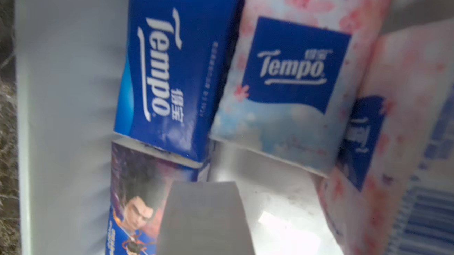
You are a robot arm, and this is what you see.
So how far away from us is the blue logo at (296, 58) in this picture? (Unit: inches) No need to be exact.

3 inches

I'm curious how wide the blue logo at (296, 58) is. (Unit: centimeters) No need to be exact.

3 centimeters

